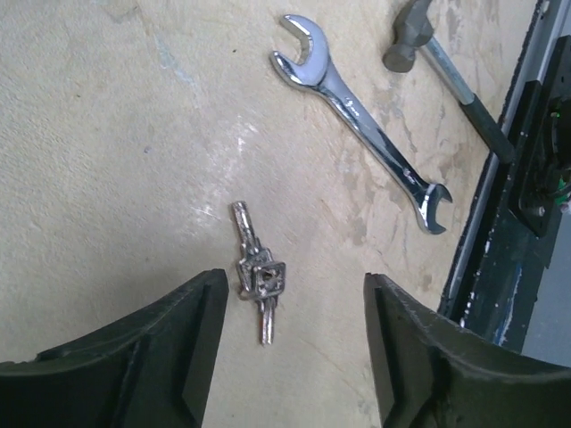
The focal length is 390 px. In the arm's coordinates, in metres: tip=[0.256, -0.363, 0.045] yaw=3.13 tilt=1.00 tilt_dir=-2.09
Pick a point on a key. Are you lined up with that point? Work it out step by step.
Key: pixel (260, 271)
Spot straight below the gripper: (250, 267)
Gap right in the image ≈ 0.005 m
Gap up in the image ≈ -0.002 m
Image right, in the arm's axes = (cos(yaw), sin(yaw)) = (cos(3.13), sin(3.13)) = (-1.000, 0.012)
Image up, in the arm's axes = (-sin(yaw), cos(yaw)) = (-0.012, -1.000)
Move = gap right * image right + gap up * image up = 0.005 * (-1.000, 0.012) + (-0.002) * (-0.012, -1.000) = (-0.005, 0.002) m
Target = tip + move = (0.256, -0.363) + (-0.005, 0.002) = (0.251, -0.361) m
Distance to move = sqrt((-0.005)^2 + 0.002^2) = 0.005 m
Lined up (within 0.02 m)? 0.005 < 0.02, so yes
